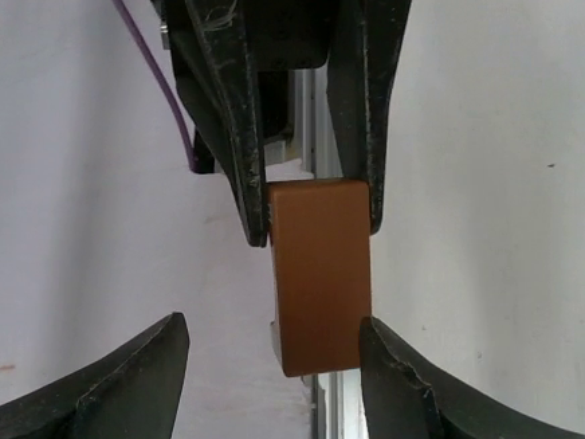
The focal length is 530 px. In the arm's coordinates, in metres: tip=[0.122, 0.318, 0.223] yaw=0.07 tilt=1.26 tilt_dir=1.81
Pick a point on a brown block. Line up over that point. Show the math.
Brown block: at (320, 216)
Spot straight below the gripper: (296, 336)
Offset right in the image ≈ 0.013 m
Offset up in the image ≈ 0.033 m
Image right, in the arm's axes = (cos(yaw), sin(yaw)) = (cos(0.07), sin(0.07)) = (0.998, 0.070)
Image up, in the arm's axes = (-sin(yaw), cos(yaw)) = (-0.070, 0.998)
Move = offset right × image right + offset up × image up = 0.013 × (0.998, 0.070) + 0.033 × (-0.070, 0.998) = (0.011, 0.034) m
New position = tip + move = (0.122, 0.318) + (0.011, 0.034) = (0.133, 0.352) m
Distance to move = √(0.011² + 0.034²) = 0.036 m
Lined up before moving (within 0.02 m)? 0.036 ≥ 0.02, so no
